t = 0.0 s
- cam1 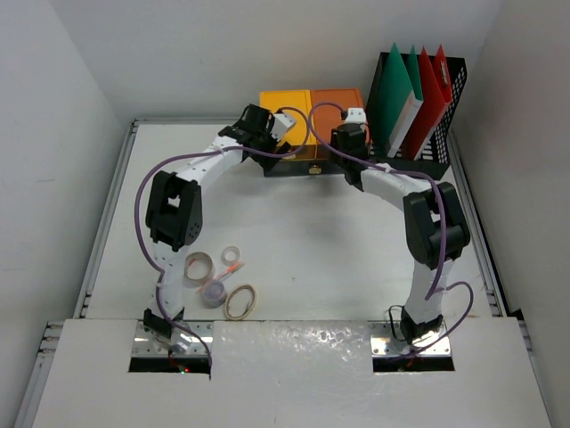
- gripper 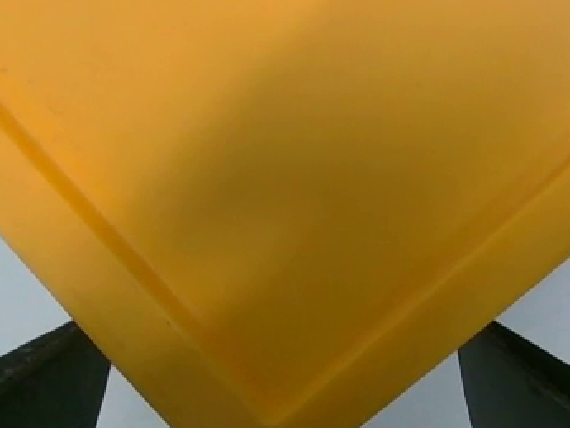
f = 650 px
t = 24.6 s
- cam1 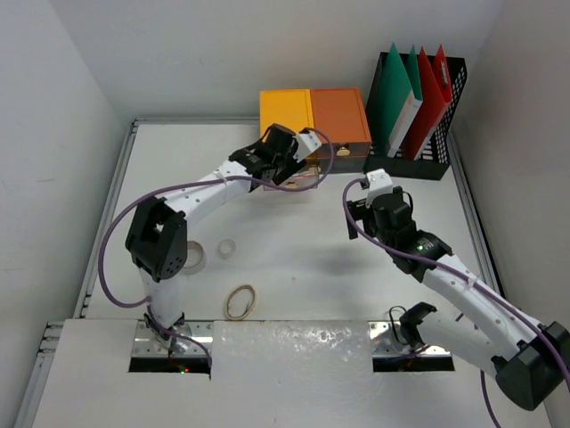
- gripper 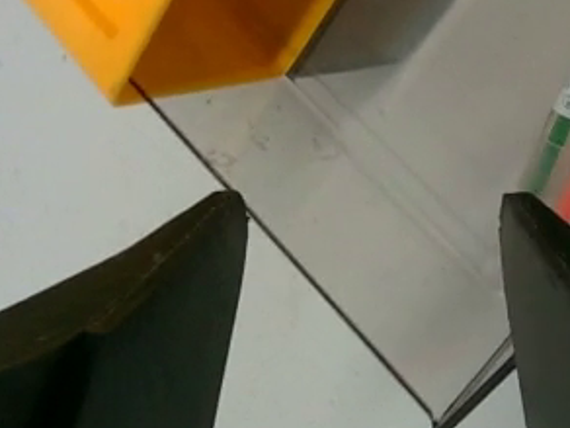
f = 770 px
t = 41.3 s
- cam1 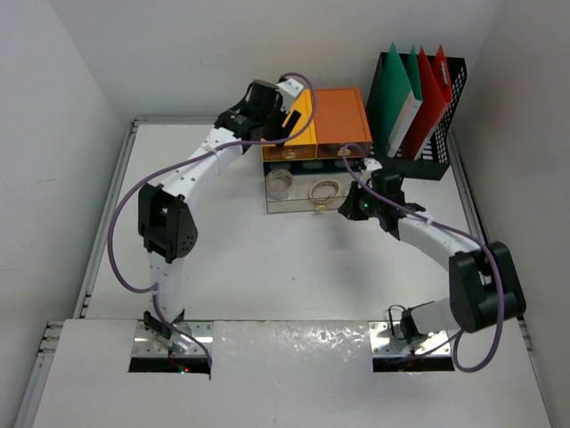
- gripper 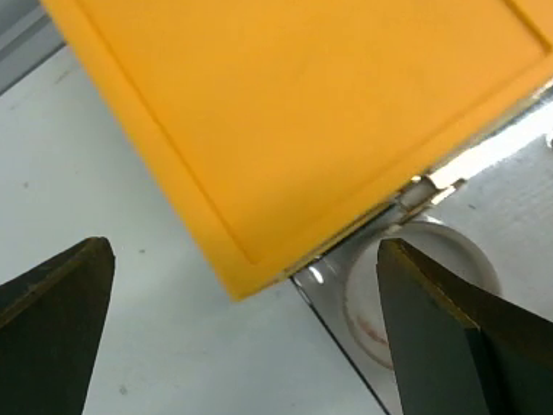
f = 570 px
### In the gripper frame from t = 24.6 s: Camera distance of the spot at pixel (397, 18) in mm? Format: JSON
{"estimate_mm": 272}

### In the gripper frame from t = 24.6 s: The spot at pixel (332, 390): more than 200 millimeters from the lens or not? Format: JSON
{"estimate": true}

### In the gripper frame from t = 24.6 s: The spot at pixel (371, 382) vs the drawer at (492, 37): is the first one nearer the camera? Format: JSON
{"estimate": false}

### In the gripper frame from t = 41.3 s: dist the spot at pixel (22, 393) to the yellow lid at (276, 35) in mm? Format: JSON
{"estimate_mm": 166}

